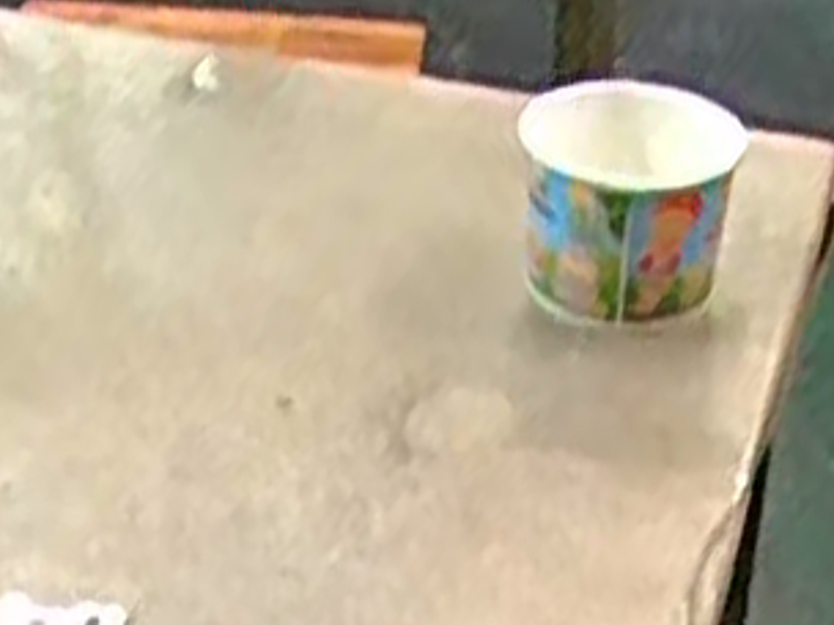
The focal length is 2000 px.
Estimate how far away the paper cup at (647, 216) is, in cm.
83.8
